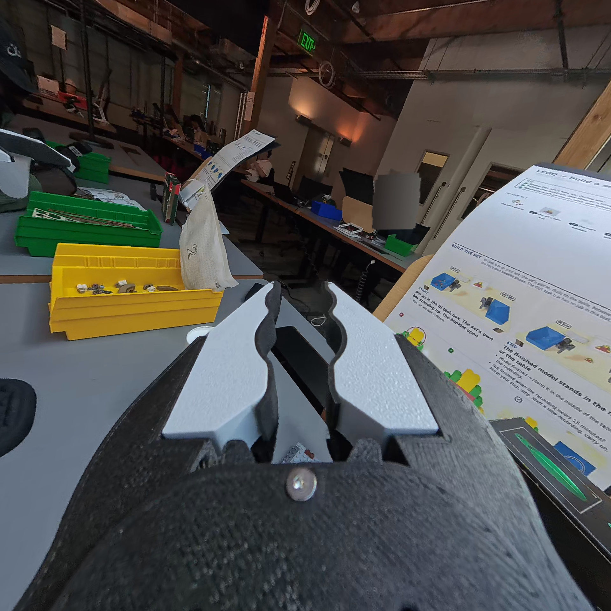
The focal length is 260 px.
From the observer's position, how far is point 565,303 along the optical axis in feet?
0.954

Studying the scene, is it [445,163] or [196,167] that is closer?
[445,163]

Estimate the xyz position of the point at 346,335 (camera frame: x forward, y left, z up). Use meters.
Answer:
(0.095, -0.015, -0.011)

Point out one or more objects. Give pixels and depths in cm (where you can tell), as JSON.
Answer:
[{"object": "green bin", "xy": [86, 225], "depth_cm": 62.6}, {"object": "grey assembly", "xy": [300, 456]}, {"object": "yellow tray", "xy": [132, 314], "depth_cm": 49.3}, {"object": "white numbered bag", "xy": [205, 257], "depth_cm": 57.7}]

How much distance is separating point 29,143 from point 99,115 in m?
4.670

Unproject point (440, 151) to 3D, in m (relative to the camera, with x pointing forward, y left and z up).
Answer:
(4.213, -2.215, 2.524)

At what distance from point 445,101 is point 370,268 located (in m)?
4.101

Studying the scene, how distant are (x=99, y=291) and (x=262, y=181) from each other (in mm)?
3410

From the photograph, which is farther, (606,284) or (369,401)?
(606,284)

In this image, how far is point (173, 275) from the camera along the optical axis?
2.281 ft

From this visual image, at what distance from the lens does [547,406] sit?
0.927ft

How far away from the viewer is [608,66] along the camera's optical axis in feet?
9.142

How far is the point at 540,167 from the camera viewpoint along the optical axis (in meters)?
0.402

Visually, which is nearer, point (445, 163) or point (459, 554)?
point (459, 554)

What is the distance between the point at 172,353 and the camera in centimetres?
50.8

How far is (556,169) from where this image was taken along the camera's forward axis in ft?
1.280

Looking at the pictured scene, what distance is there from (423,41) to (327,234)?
4470 millimetres

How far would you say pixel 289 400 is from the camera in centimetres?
49.7
